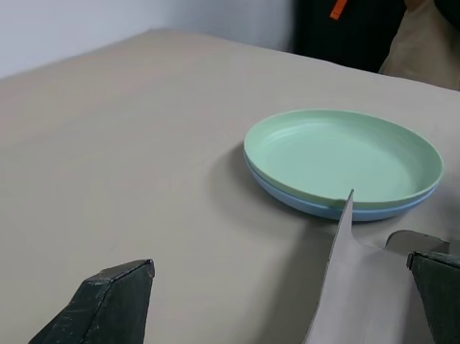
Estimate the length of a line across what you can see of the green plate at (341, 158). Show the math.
True span ≈ 18.4 cm
Edges: (246, 149), (443, 169)
Span in the image = √((443 − 246)² + (169 − 149)²) = 198 px
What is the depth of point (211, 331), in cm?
23.8
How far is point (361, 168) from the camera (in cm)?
38.0
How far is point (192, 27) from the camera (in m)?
0.87
